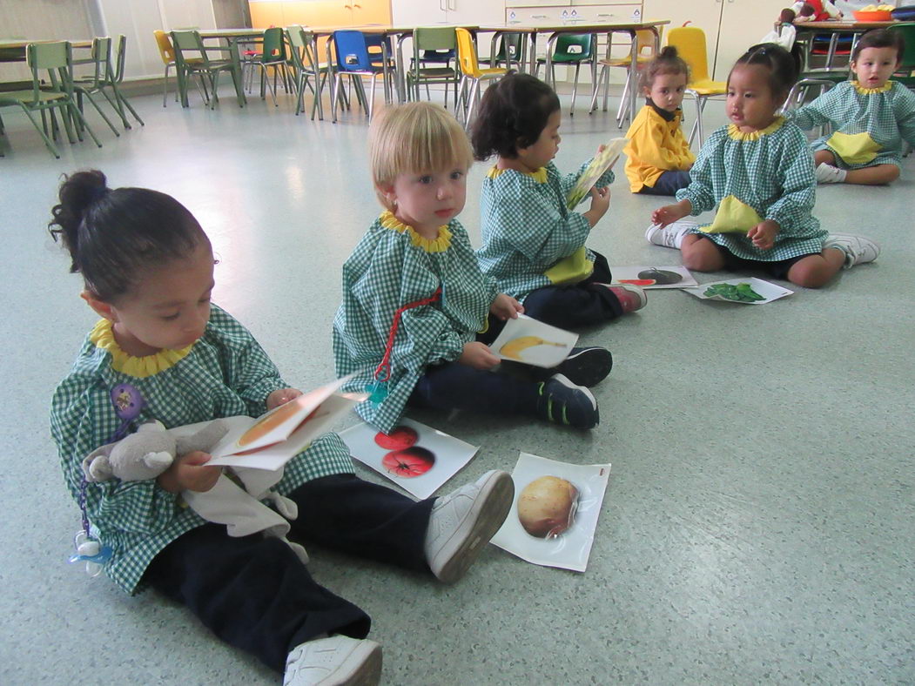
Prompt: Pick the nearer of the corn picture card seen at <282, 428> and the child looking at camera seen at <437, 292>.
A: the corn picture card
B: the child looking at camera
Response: A

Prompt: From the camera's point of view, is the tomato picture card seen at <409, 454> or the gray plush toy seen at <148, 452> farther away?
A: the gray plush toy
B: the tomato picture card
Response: B

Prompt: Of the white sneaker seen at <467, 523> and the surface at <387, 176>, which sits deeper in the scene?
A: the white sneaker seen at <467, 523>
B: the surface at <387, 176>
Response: B

